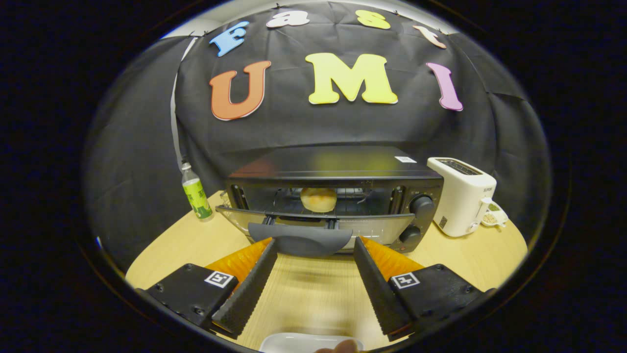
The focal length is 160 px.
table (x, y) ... x=314, y=289
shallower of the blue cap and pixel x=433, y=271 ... not in the image
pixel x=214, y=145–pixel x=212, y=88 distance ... 32.8 centimeters
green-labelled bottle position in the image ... x=196, y=194
